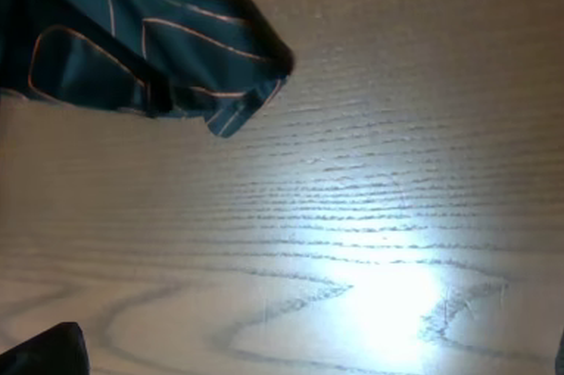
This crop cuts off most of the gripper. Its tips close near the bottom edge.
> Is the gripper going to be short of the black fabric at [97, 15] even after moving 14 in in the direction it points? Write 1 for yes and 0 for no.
0
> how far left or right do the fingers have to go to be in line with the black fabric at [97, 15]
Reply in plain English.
Around 4.7 in to the left.
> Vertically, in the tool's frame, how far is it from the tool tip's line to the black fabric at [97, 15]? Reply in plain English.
Target offset 1.9 in up.
